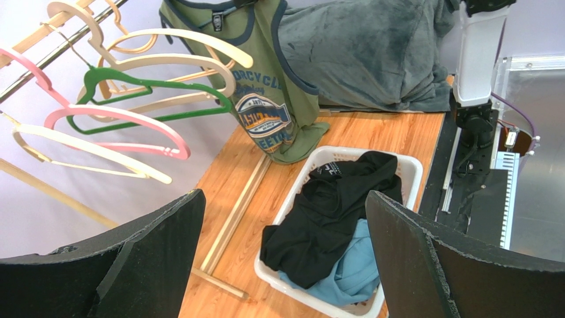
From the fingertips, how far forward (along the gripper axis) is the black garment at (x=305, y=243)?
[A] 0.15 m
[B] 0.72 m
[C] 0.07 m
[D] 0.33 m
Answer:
A
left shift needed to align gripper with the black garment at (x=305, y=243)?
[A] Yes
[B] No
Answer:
B
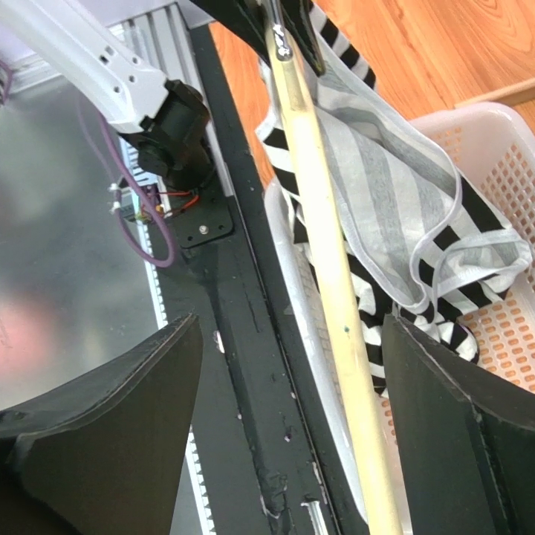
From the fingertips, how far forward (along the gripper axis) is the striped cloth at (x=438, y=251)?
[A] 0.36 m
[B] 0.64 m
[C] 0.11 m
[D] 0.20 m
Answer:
D
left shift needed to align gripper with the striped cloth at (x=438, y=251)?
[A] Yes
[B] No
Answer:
B
